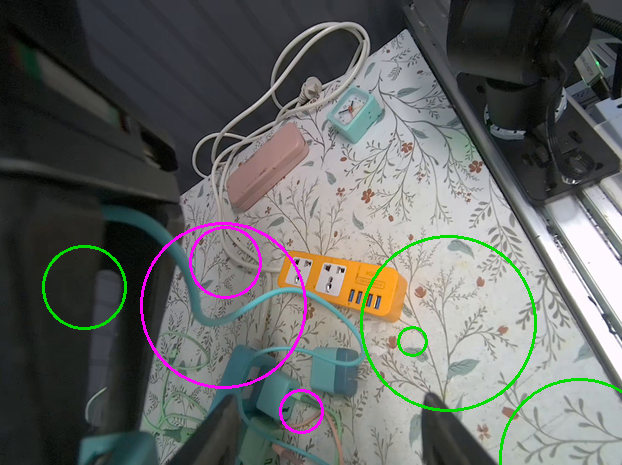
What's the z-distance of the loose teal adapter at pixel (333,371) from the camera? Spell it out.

eleven inches

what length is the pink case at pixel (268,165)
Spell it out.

six inches

